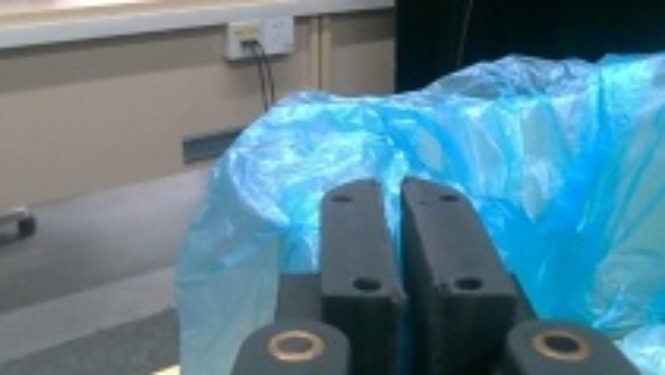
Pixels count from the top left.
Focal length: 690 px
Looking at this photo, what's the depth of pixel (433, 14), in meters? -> 1.496 meters
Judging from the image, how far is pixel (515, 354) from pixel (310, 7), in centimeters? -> 163.0 centimeters
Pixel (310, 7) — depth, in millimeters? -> 1636 millimeters
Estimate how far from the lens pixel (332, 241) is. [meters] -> 0.094 meters
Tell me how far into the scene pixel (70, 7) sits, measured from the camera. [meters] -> 1.385 meters
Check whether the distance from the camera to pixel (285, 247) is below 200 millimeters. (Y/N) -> Y
